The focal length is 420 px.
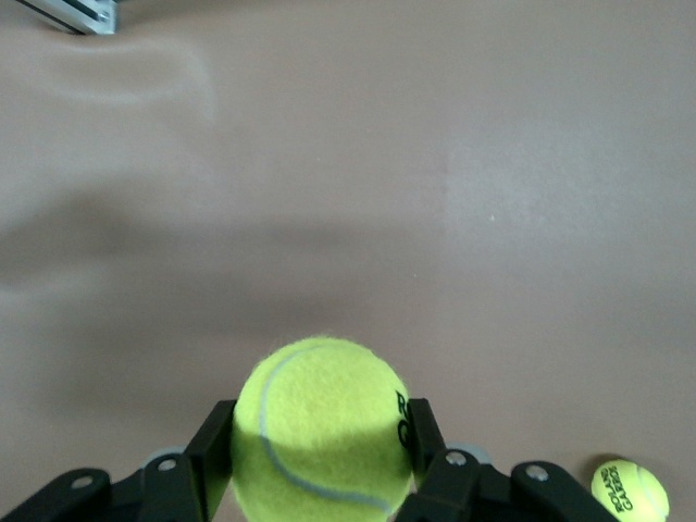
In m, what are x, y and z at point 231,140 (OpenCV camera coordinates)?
(-0.145, -0.148, 0.508)

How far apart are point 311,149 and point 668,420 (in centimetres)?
50.7

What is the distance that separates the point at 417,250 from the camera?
0.489 meters

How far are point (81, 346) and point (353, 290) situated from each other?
1.278 feet

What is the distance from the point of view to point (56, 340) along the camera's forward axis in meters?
0.579

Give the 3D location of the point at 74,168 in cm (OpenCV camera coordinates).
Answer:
(-36.0, -12.4, 54.4)

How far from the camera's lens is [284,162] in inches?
19.74

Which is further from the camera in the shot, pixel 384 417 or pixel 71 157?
pixel 71 157

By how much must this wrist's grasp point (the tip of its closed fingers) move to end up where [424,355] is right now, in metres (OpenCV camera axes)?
(0.099, 0.050, 0.337)

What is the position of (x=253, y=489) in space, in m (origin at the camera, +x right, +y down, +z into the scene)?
(-0.030, 0.070, 0.128)

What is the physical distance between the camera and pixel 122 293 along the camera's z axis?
0.555m

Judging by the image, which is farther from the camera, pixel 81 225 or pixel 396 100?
pixel 81 225

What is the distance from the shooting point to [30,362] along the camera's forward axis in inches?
23.16

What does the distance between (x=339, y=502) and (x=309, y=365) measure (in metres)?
0.042

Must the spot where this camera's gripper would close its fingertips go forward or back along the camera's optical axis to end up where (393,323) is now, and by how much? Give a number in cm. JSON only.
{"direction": "forward", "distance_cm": 33.9}

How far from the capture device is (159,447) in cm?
57.2

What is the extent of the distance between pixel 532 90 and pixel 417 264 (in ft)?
0.739

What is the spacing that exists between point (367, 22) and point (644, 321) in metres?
0.451

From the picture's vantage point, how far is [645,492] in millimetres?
428

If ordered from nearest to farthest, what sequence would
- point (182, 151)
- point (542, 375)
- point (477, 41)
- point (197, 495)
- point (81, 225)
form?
point (197, 495)
point (477, 41)
point (542, 375)
point (182, 151)
point (81, 225)

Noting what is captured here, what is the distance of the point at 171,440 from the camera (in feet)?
1.867

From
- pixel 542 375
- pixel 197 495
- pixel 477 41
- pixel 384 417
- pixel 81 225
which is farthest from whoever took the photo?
pixel 81 225

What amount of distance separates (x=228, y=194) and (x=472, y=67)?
316mm

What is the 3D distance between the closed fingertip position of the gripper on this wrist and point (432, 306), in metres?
0.346

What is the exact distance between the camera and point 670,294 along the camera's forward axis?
45.0 centimetres

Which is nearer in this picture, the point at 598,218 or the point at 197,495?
the point at 197,495

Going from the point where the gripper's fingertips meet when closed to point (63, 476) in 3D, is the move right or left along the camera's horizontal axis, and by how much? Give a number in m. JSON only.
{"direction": "left", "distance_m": 0.060}
